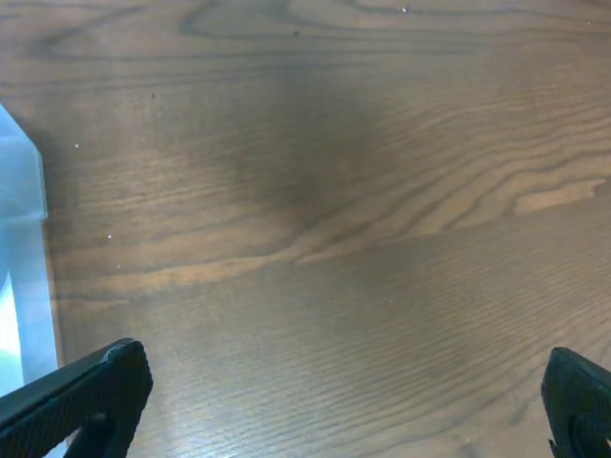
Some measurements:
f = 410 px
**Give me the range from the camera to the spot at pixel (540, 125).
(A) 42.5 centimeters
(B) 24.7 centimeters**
A

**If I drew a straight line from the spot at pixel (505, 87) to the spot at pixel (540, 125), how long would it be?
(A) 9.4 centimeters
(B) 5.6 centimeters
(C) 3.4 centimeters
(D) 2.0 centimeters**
B

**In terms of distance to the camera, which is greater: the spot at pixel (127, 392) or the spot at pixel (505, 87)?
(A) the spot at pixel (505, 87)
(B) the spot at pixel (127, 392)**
A

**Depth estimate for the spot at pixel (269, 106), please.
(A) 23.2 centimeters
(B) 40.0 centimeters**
B

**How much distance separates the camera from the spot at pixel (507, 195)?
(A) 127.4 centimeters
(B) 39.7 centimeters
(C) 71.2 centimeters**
B

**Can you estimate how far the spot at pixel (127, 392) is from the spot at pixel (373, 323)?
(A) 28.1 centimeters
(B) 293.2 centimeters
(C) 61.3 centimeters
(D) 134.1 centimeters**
A

